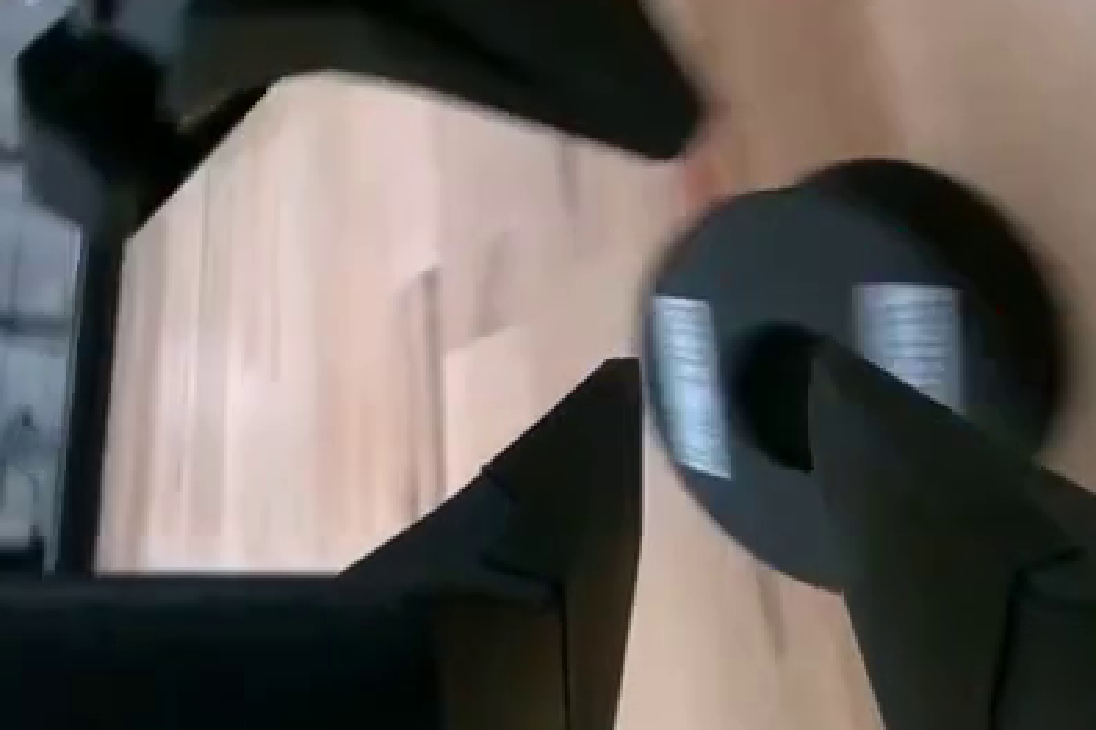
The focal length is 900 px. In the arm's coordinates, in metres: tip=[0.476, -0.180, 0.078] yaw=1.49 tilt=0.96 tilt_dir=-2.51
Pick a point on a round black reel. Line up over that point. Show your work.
Round black reel: pixel (873, 261)
Where the gripper would land: (995, 446)
Error right in the image ~ 0.001 m
Error up in the image ~ 0.026 m
Image right, in the arm's axes = (cos(yaw), sin(yaw)) = (cos(1.49), sin(1.49)) = (0.081, 0.997)
Image up, in the arm's axes = (-sin(yaw), cos(yaw)) = (-0.997, 0.081)
Move = error right * image right + error up * image up = 0.001 * (0.081, 0.997) + 0.026 * (-0.997, 0.081) = (-0.026, 0.003) m
Target = tip + move = (0.476, -0.180) + (-0.026, 0.003) = (0.450, -0.177) m
Length of the move = sqrt((-0.026)**2 + 0.003**2) = 0.026 m
Lined up before the move (within 0.02 m)? 0.026 >= 0.02, so no
